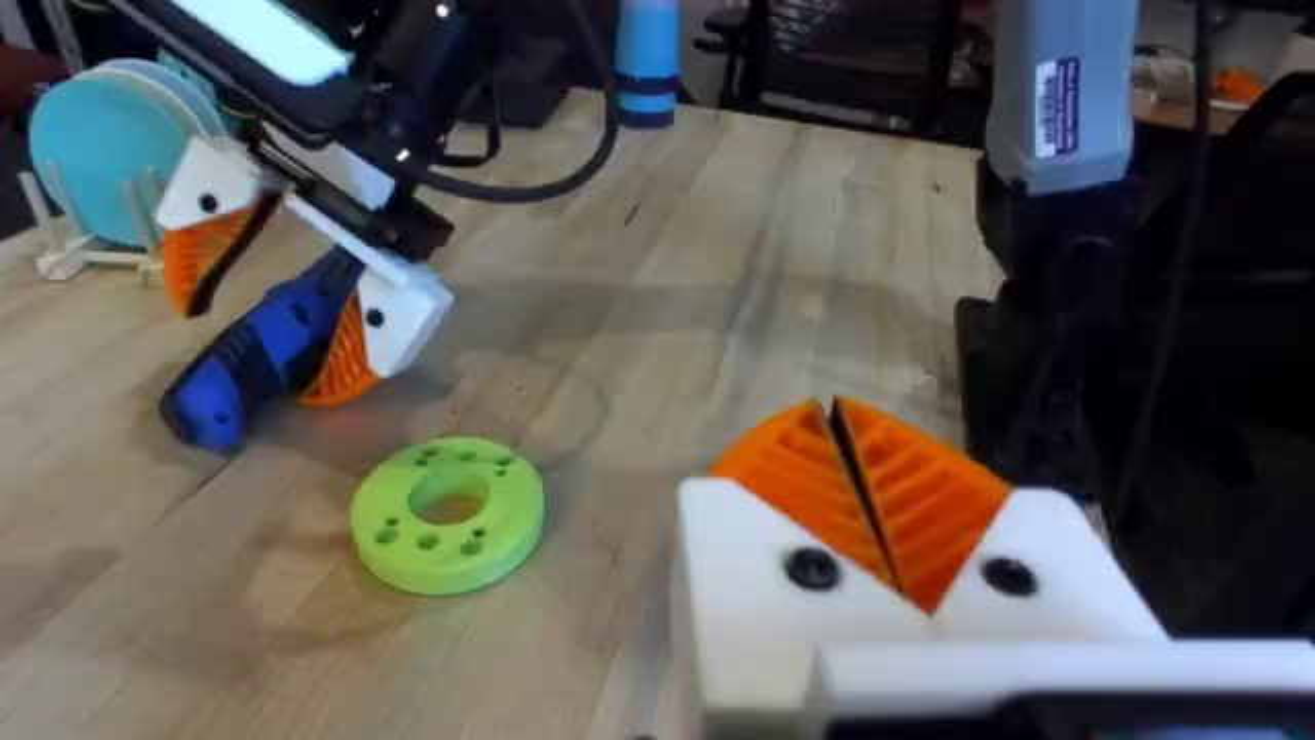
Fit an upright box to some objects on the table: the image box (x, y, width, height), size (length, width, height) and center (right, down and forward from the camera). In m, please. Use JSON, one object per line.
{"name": "green round disc", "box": [349, 438, 195, 158], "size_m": [0.086, 0.083, 0.020], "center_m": [-0.097, 0.071, 0.355]}

